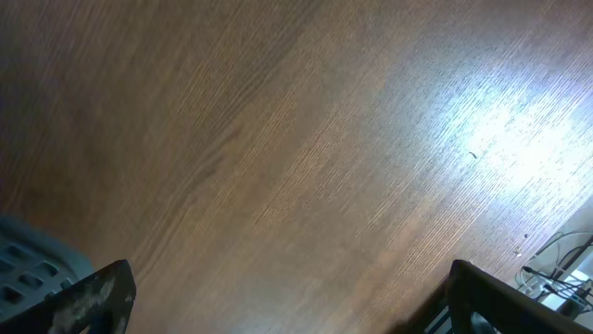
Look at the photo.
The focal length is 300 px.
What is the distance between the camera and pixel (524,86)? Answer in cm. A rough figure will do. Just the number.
32

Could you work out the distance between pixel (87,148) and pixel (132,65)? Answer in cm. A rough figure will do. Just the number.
11

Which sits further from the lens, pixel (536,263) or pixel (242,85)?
pixel (536,263)

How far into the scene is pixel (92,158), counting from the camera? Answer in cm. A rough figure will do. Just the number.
34

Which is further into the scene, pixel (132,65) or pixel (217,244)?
pixel (217,244)

